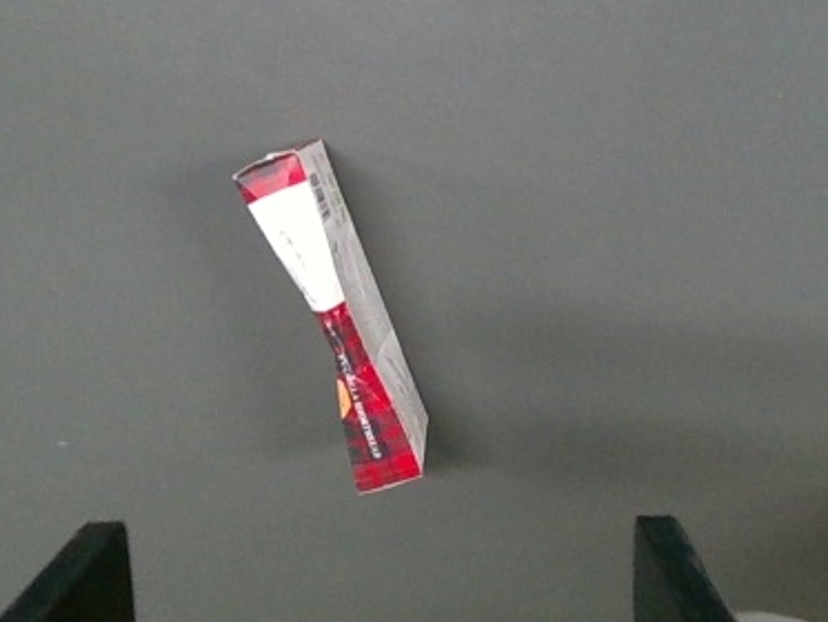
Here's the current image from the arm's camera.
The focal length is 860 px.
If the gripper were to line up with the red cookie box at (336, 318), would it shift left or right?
Left
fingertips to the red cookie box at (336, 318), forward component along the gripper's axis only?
About 33.7 cm
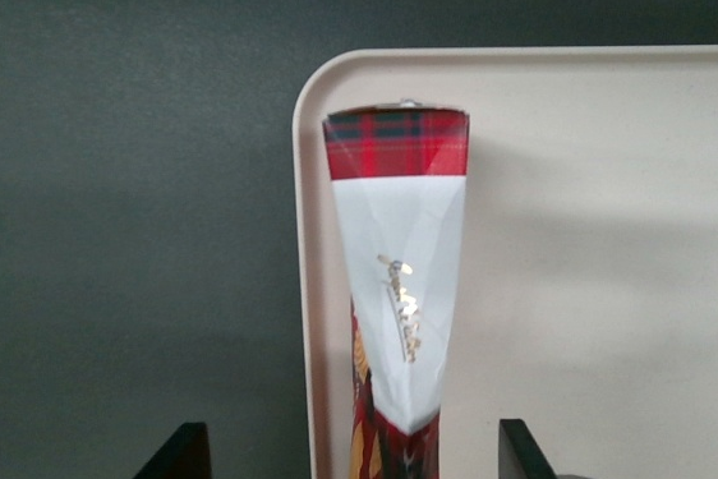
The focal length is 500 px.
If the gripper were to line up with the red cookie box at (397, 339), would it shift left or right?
Right
